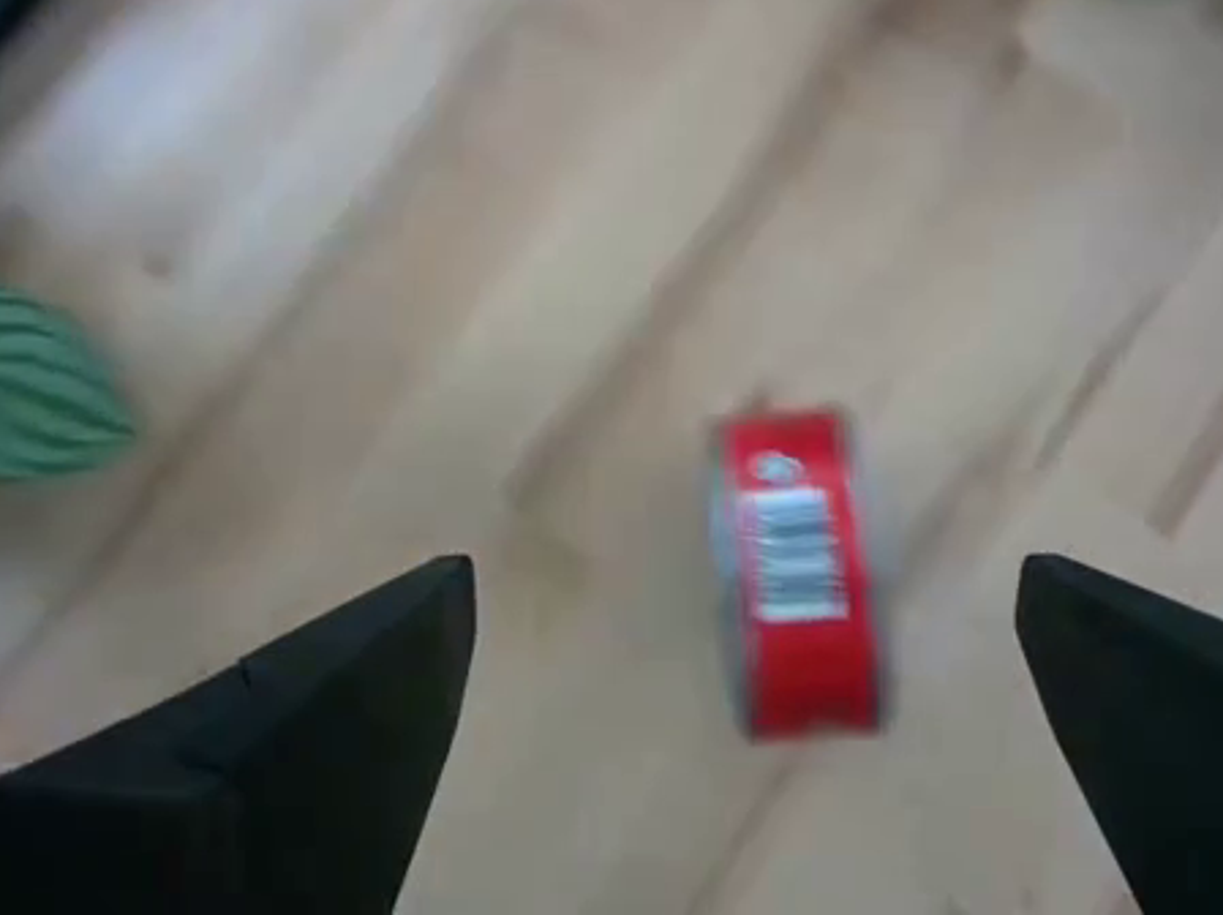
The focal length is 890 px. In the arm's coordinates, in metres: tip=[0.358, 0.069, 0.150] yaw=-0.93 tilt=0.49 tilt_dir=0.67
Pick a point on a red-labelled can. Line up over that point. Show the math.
Red-labelled can: at (799, 570)
Going straight down, the gripper lands at: (726, 576)
Gap right in the image ~ 0.016 m
Gap up in the image ~ 0.001 m
Image right, in the arm's axes = (cos(yaw), sin(yaw)) = (cos(-0.93), sin(-0.93)) = (0.598, -0.802)
Image up, in the arm's axes = (-sin(yaw), cos(yaw)) = (0.802, 0.598)
Move = gap right * image right + gap up * image up = 0.016 * (0.598, -0.802) + 0.001 * (0.802, 0.598) = (0.010, -0.012) m
Target = tip + move = (0.358, 0.069) + (0.010, -0.012) = (0.368, 0.057) m
Length of the move = sqrt(0.010**2 + (-0.012)**2) = 0.016 m
Already lined up (within 0.02 m)? 0.016 < 0.02, so yes
